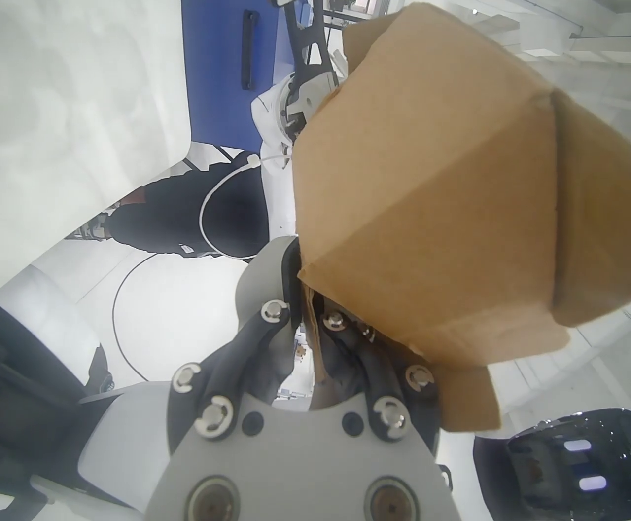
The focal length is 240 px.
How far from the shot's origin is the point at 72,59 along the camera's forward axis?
0.219m

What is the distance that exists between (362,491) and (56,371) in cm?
89.1

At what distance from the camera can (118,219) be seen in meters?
0.936

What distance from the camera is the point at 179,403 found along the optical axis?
6.5 centimetres

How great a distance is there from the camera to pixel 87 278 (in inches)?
40.75

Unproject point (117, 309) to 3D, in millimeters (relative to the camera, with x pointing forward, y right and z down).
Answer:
(1247, -1031, 264)

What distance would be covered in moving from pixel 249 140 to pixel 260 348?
1.981ft

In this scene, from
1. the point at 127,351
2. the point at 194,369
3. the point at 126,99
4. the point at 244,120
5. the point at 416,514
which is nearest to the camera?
the point at 416,514

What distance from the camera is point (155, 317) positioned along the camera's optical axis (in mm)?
1592

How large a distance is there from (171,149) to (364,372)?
20.49 inches

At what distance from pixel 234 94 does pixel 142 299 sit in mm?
1424

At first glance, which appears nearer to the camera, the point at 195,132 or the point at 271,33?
the point at 271,33

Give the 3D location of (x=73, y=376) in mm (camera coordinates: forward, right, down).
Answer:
(619, -659, 329)

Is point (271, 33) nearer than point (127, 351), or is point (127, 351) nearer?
point (271, 33)

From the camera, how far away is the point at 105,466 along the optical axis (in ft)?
1.047

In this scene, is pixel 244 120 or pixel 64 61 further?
pixel 244 120

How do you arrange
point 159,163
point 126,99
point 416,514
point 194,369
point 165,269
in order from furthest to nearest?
point 165,269 → point 159,163 → point 126,99 → point 194,369 → point 416,514

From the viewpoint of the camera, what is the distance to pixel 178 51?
0.393m

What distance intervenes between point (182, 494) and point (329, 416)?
0.036 metres

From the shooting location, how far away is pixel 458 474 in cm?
27.9

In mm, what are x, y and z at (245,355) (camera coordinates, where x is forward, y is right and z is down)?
(77, -20, 31)

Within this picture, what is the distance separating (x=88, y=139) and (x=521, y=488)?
762mm

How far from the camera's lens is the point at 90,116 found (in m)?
0.262
